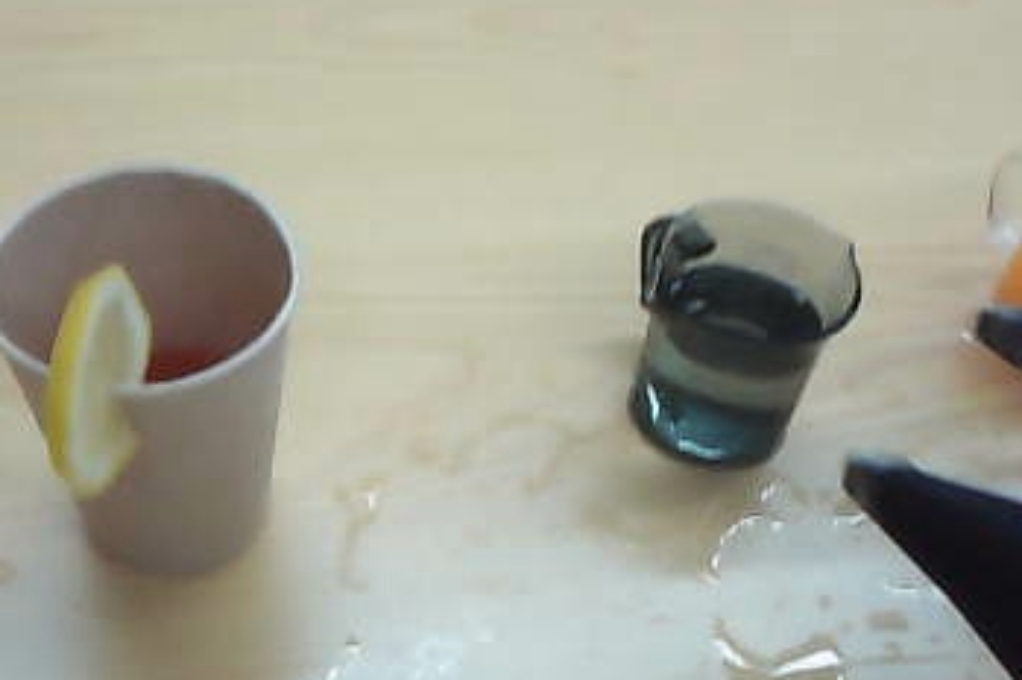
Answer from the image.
[INFO] the cup near (745, 329) width across: 5.2 centimeters.
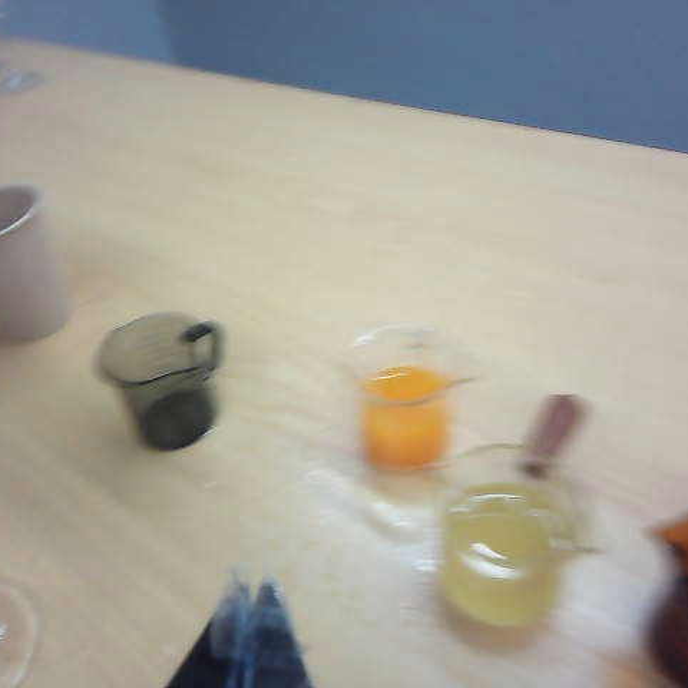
[INFO] the grey cup near (162, 380) width across: 5.9 centimeters.
